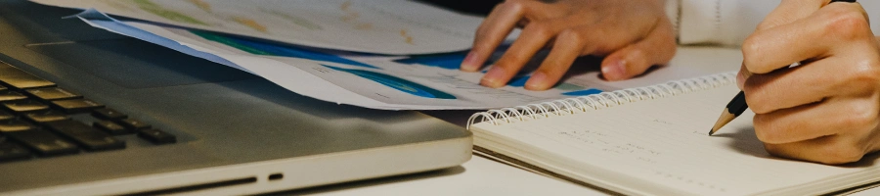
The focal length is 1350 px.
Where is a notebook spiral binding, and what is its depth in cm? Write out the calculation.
Pixel: (599, 100)
Endpoints: (468, 122), (734, 78)
Size in the image = √((734 − 468)² + (122 − 78)²) = 270 px
Physical size ≈ 14.0 cm
Depth = focal length × physical size / size in the image = 1350 × 14.0 / 270 = 70.0 cm
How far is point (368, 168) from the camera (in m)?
0.566
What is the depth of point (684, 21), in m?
0.989
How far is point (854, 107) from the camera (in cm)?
60.0
